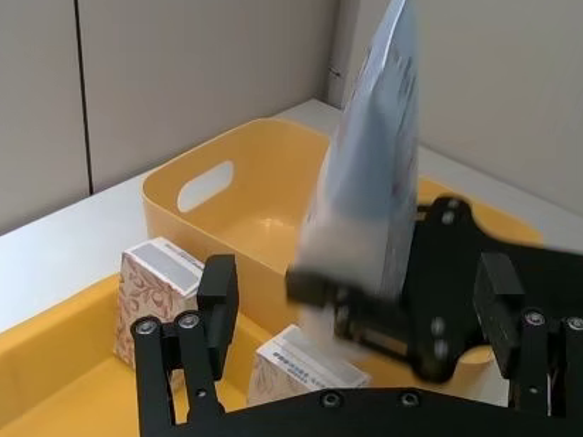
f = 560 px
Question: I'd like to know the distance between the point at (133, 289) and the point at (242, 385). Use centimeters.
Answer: 10.9 centimetres

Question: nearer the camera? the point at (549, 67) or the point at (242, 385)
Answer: The point at (242, 385)

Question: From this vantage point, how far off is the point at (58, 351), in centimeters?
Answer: 39.8 centimetres

